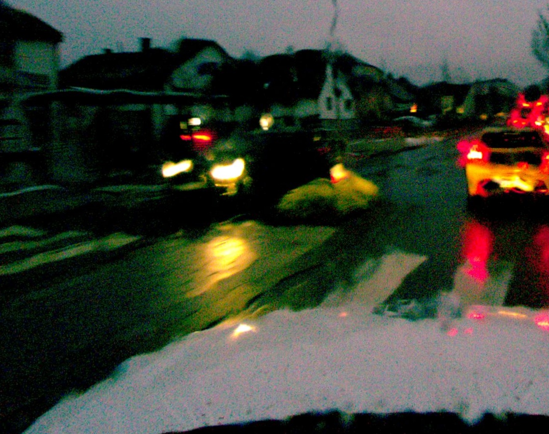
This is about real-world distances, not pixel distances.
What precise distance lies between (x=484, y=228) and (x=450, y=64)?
3523cm

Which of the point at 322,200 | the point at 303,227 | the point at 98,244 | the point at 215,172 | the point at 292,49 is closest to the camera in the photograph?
the point at 303,227

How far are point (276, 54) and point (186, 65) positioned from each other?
69.2 feet

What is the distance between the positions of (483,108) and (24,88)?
6356 centimetres

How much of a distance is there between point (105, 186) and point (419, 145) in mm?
16170

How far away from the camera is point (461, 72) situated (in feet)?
142

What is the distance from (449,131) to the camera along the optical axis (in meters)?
32.9

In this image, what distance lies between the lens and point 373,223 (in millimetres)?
7000

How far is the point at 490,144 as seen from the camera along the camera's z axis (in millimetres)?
7753

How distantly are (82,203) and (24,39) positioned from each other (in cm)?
1936

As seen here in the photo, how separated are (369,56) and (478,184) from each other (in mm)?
2989

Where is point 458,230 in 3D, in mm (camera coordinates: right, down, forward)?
(2530, 242, 6313)

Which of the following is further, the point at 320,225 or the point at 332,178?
the point at 332,178

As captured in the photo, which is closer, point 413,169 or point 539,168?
point 539,168

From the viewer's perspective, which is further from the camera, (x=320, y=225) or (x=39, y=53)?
(x=39, y=53)

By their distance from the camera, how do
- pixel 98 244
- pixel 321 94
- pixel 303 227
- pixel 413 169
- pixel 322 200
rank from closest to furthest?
pixel 303 227
pixel 98 244
pixel 322 200
pixel 413 169
pixel 321 94

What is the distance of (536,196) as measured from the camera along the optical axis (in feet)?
24.2

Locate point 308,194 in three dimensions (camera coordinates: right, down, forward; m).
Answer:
(0.59, -0.35, 7.99)

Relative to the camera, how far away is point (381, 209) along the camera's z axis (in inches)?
307

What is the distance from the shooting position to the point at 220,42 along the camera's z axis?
36.8 m

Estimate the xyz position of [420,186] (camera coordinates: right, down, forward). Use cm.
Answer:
(339, -62, 1069)

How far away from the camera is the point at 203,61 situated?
3601 centimetres

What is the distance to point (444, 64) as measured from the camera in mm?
38212
